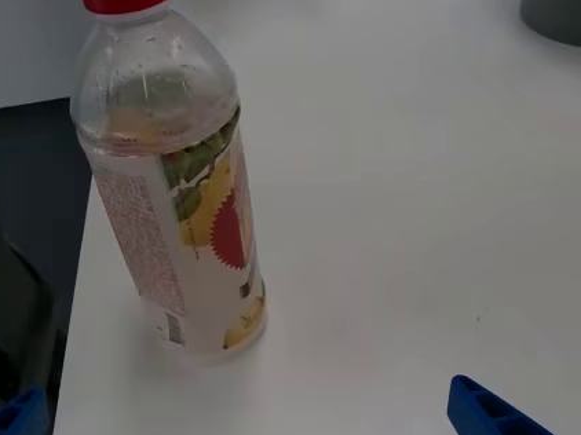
Q1. I'm wondering whether the label is less wide than 4 centimeters. Answer yes or no.
A1. No

Q2. How far does the bottle at (157, 120) sit from the label at (189, 236)?
A2. 5.6 centimeters

Q3. Could you check which is nearer to the camera, the label or the bottle at (157, 120)?
A3. The bottle

